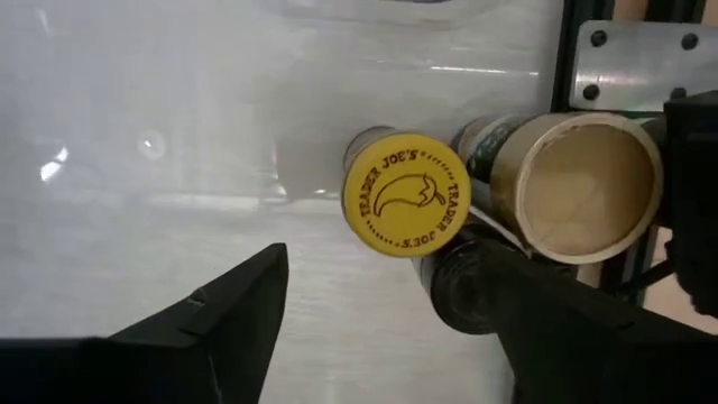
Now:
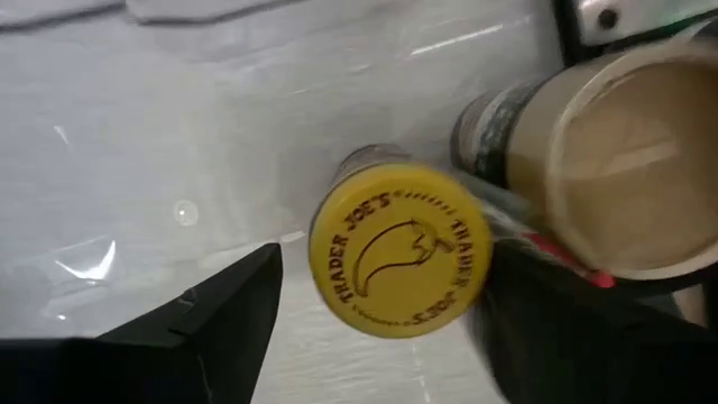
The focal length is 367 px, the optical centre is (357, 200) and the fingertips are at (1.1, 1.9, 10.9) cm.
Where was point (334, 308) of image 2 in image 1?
[353, 219]
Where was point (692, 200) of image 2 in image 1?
[602, 218]
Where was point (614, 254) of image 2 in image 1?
[544, 238]
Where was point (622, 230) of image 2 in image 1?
[553, 222]
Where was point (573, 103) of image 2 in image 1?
[549, 133]
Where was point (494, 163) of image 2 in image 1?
[483, 163]
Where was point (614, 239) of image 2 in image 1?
[546, 227]
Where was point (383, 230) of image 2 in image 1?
[405, 175]
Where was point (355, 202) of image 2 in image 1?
[391, 147]
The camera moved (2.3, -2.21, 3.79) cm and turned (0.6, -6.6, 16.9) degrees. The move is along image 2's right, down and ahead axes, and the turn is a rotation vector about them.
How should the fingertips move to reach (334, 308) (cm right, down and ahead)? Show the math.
Match in image 1: (353, 219)
Lens distortion: small
Without the rotation = (353, 219) rotated by (-0.6, 6.6, -16.9) degrees = (401, 217)
Shift in y = 217 − 308 = -91 px
Pixels from centre = 217 − 200 = 17 px
Depth = (focal length × move down − pixels from centre × move ahead) ÷ shift = (367 × (-2.21) − 17 × 3.79) ÷ (-91) = (-811.07 − 64.43) ÷ (-91) = -875.5 ÷ (-91) = 9.6 cm
Right of the camera = (x − centre x) × depth ÷ focal length = (334 − 357) × 9.6 ÷ 367 = -0.6 cm
Down from the camera = (y − centre y) × depth ÷ focal length = (308 − 200) × 9.6 ÷ 367 = 2.8 cm
From the fingertips = (right, down, depth) − fingertips = (-0.6, 2.8, 9.6) − (1.1, 1.9, 10.9) = (-1.7, 0.9, -1.3) cm
Would the fingertips close on that exact spot? yes
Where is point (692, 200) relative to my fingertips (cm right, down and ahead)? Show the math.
Match in image 1: (602, 218)
Lens distortion: small
Without the rotation = (602, 218) rotated by (-0.6, 6.6, -16.9) degrees = (662, 139)
Shift in y = 139 − 200 = -61 px
Pixels from centre = 139 − 200 = -61 px
Depth = (focal length × move down − pixels from centre × move ahead) ÷ shift = (367 × (-2.21) − (-61) × 3.79) ÷ (-61) = (-811.07 − (-231.19)) ÷ (-61) = -579.88 ÷ (-61) = 9.5 cm
Right of the camera = (x − centre x) × depth ÷ focal length = (692 − 357) × 9.5 ÷ 367 = 8.7 cm
Down from the camera = (y − centre y) × depth ÷ focal length = (200 − 200) × 9.5 ÷ 367 = 0.0 cm
From the fingertips = (right, down, depth) − fingertips = (8.7, 0.0, 9.5) − (1.1, 1.9, 10.9) = (7.6, -1.9, -1.4) cm
Would the fingertips close on that exact spot? no
